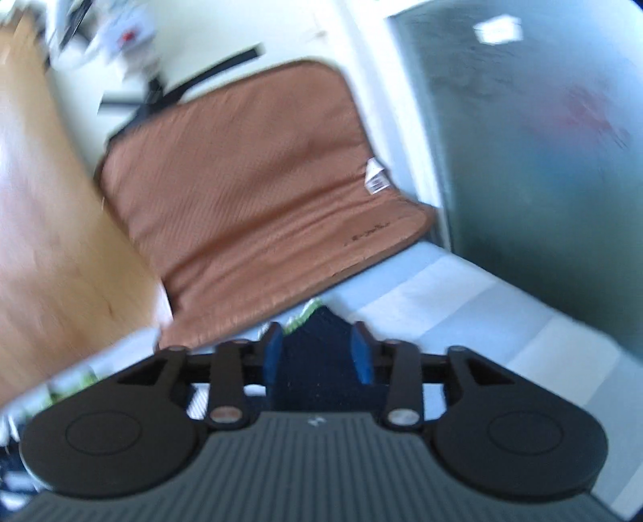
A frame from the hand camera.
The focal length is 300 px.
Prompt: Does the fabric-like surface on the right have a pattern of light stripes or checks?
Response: Yes, it has pale blue-grey and white bands.

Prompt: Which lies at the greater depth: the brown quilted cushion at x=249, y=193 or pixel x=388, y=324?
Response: the brown quilted cushion at x=249, y=193

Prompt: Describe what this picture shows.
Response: Beyond a dark gripper, a brown padded item with a strap rests on a pale striped surface, between a wooden panel and a frosted-looking panel.

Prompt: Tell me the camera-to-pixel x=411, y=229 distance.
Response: about 41 cm

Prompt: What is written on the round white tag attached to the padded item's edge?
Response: The tag isn't round; it's angular.

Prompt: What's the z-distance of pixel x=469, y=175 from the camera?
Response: about 35 cm

